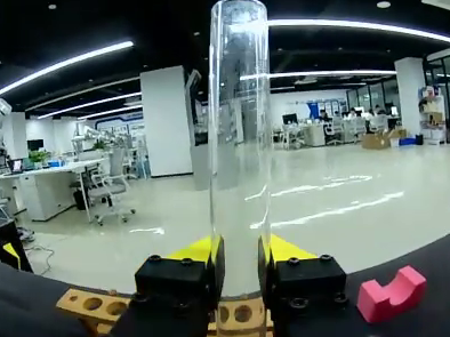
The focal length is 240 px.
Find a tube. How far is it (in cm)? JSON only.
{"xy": [241, 139], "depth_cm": 8.7}
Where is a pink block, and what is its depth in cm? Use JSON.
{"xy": [380, 303], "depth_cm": 19.3}
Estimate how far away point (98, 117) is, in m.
5.119
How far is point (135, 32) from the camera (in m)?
2.982
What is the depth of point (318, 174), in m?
3.970
